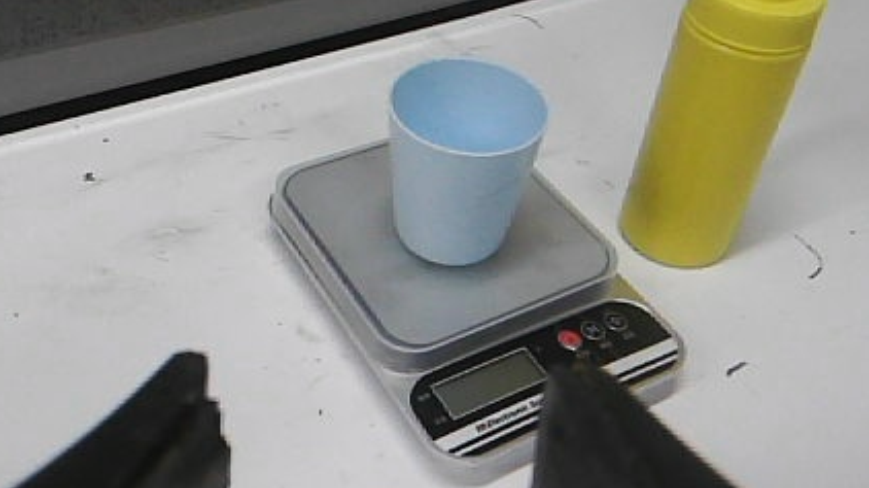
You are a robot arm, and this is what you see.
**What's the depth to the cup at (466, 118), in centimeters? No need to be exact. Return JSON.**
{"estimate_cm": 51}

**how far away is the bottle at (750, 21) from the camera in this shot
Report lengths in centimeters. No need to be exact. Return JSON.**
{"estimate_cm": 47}

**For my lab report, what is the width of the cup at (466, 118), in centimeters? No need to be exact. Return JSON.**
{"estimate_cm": 7}

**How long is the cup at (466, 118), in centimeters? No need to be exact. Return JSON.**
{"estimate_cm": 10}

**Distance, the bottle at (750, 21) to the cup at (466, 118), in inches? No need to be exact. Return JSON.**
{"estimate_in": 6}

